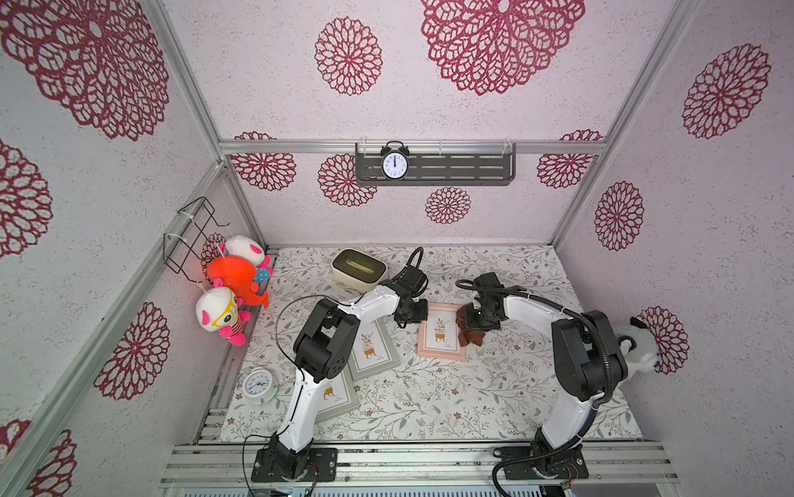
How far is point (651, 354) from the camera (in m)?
0.741
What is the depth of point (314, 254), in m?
1.219
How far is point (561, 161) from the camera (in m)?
1.010
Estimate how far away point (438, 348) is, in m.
0.947
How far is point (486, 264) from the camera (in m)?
1.183
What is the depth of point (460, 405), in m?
0.852
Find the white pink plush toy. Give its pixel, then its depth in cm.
(244, 247), 95.8 cm
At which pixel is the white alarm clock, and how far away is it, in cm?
(260, 385), 84.8 cm
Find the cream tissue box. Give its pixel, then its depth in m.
(352, 270), 1.079 m
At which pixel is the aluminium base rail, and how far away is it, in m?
(632, 464), 0.771 m
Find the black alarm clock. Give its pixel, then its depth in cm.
(395, 155), 90.7 cm
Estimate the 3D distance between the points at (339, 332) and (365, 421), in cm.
39.4
